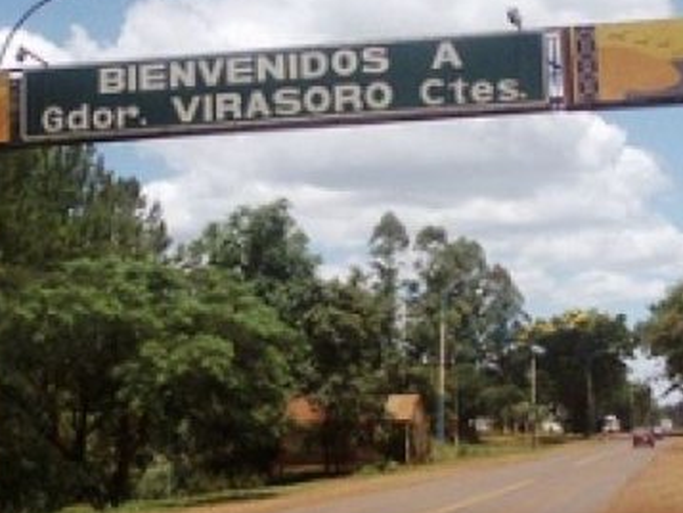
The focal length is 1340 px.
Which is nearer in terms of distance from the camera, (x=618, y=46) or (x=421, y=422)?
(x=618, y=46)

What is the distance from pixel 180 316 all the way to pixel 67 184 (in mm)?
22781

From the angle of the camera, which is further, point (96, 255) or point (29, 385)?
point (96, 255)

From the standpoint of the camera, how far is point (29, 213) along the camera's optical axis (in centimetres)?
4577

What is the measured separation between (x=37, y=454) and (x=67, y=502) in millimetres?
1591

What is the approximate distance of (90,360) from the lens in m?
35.1

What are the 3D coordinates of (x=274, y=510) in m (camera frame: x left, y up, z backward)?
(1.44, -5.45, -28.74)

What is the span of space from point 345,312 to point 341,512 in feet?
92.4

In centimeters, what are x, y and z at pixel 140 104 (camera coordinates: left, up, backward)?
(282, 213, -1877)

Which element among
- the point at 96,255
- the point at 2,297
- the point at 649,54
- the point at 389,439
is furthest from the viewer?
the point at 389,439

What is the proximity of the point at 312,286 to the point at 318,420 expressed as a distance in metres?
5.66

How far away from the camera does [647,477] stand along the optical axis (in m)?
40.3

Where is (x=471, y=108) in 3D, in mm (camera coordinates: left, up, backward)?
(-1735, 1978, -17982)

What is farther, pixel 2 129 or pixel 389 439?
pixel 389 439

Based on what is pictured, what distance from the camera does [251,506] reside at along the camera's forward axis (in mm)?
30517

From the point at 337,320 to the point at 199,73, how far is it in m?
36.8

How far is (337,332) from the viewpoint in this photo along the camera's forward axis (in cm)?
5487

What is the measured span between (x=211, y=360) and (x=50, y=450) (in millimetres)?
5577

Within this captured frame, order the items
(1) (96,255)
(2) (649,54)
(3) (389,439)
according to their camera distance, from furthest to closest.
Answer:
(3) (389,439), (1) (96,255), (2) (649,54)

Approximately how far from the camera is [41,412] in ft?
118

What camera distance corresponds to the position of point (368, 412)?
5638 centimetres

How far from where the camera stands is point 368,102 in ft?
59.4

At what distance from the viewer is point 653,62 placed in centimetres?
1773
